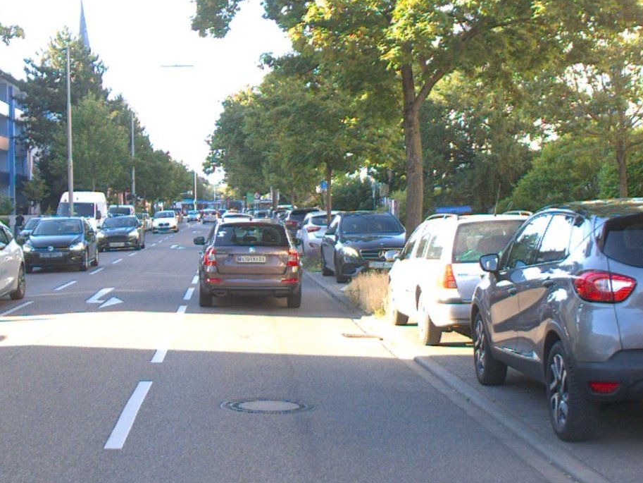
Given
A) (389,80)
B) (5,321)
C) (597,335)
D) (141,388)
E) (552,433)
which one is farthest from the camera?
(389,80)

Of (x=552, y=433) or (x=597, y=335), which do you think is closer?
(x=597, y=335)

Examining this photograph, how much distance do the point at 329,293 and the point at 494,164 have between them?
18444mm

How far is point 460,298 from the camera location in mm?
12696

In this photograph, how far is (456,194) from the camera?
41.5m

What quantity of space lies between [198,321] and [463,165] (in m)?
30.3

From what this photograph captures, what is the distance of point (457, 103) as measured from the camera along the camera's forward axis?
40568 millimetres

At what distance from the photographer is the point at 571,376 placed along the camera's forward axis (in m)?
7.55

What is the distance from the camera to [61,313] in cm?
1790

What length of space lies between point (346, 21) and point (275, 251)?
4.08 meters

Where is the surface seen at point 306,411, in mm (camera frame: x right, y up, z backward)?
(-120, -1276, -9019)

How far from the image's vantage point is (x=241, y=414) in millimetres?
8875

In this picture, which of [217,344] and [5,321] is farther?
[5,321]

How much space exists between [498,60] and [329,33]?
2964 millimetres

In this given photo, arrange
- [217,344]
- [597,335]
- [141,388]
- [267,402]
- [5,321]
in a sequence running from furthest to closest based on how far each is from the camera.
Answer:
[5,321] → [217,344] → [141,388] → [267,402] → [597,335]

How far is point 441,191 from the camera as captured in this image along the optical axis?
139ft

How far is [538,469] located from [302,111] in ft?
83.2

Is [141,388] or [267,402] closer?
[267,402]

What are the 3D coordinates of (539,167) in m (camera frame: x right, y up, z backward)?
(6.69, 2.18, -35.33)

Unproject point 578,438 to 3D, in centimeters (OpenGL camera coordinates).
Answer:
(170, -124, -766)

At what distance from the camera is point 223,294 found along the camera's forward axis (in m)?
18.1

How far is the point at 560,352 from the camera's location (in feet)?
26.0

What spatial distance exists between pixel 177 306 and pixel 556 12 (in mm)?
7861
